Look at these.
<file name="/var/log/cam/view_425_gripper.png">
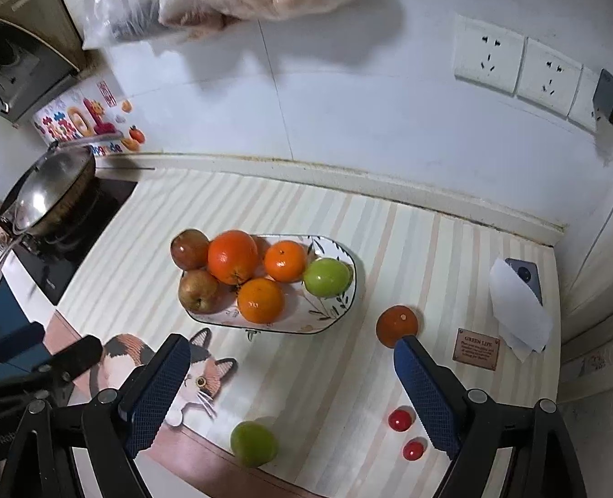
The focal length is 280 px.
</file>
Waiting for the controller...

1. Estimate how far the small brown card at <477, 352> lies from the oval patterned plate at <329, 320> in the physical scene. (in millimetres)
220 millimeters
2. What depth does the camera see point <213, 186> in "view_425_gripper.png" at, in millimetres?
583 millimeters
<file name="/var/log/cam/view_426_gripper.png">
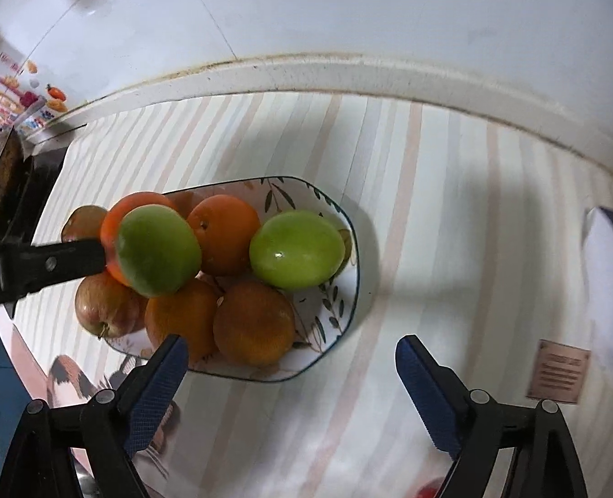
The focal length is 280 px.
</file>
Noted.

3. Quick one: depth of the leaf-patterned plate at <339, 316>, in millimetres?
181 millimeters
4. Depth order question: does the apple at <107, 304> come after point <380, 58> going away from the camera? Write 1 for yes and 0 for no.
0
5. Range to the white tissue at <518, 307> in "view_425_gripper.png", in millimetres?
317 millimeters
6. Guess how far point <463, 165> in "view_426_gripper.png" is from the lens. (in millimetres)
216 millimeters
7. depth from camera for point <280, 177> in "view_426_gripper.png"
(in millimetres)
219 millimeters
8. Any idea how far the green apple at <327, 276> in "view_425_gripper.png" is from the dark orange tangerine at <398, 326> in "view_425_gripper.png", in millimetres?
112 millimeters
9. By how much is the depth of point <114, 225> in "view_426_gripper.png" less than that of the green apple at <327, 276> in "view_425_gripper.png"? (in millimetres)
183 millimeters
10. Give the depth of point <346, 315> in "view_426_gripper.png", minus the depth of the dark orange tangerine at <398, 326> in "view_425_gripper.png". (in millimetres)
-141 millimeters
